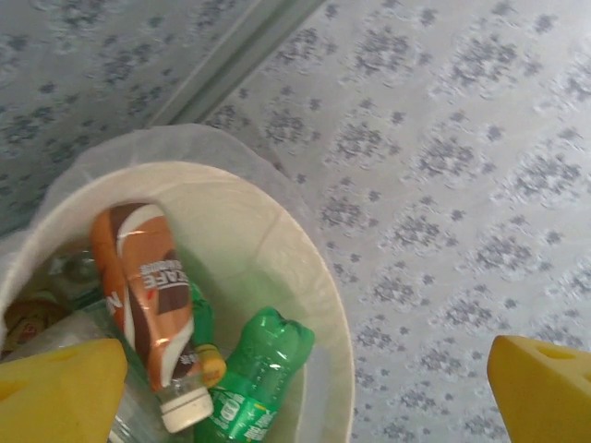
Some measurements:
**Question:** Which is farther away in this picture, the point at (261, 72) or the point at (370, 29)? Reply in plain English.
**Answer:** Farther: the point at (261, 72)

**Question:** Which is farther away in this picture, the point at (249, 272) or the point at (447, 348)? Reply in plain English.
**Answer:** Farther: the point at (447, 348)

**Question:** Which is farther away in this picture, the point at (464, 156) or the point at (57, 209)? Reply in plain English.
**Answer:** Farther: the point at (464, 156)

